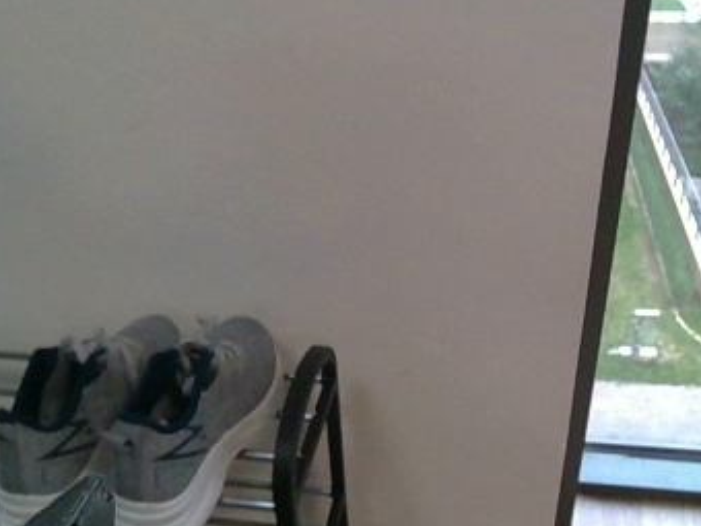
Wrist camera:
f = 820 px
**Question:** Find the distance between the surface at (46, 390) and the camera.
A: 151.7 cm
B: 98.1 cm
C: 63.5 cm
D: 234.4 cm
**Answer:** C

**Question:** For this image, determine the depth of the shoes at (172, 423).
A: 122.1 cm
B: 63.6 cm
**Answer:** B

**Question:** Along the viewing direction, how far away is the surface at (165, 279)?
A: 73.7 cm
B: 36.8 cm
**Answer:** A

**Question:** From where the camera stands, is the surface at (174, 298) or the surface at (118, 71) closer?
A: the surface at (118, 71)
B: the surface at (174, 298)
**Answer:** A

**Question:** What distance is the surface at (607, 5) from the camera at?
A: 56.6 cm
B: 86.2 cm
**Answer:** A

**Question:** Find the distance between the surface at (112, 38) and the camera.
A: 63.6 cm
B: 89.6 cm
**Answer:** A

